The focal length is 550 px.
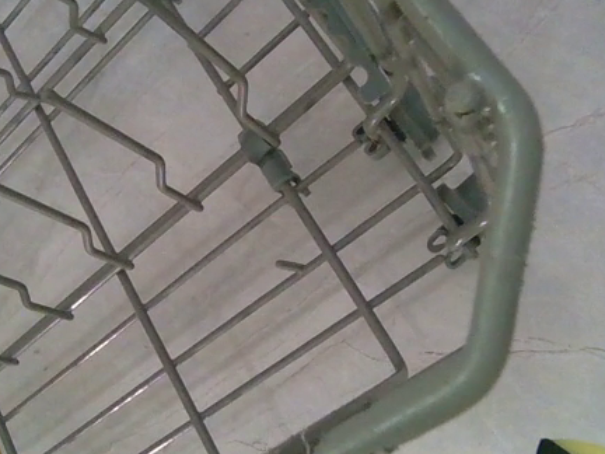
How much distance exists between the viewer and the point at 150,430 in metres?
0.27

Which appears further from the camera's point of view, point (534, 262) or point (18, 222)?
point (18, 222)

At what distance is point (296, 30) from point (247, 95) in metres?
0.04

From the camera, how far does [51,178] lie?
319 millimetres

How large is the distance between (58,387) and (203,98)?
18.1 centimetres

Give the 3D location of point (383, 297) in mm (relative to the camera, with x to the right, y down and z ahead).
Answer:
(34, 30, 236)

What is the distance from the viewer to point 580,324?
0.691 feet

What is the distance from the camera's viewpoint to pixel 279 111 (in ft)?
0.88

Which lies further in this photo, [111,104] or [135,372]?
[111,104]

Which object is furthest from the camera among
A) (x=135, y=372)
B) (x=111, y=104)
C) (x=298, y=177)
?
(x=111, y=104)

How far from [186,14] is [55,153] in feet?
0.37

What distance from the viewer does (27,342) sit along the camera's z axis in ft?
1.01

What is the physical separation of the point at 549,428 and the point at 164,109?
233mm

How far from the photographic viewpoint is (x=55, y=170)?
0.32 m

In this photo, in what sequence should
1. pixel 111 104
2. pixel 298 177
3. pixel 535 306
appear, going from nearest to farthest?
pixel 535 306, pixel 298 177, pixel 111 104

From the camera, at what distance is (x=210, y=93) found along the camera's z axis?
0.28m

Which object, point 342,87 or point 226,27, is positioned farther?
point 226,27

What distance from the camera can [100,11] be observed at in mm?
320

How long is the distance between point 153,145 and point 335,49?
0.352ft

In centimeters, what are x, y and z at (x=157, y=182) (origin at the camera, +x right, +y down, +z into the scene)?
(-7.6, -2.3, 28.7)

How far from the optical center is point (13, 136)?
1.097ft

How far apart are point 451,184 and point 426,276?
1.56 inches

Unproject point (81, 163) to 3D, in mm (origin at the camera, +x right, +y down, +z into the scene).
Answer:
(-127, -37, 311)
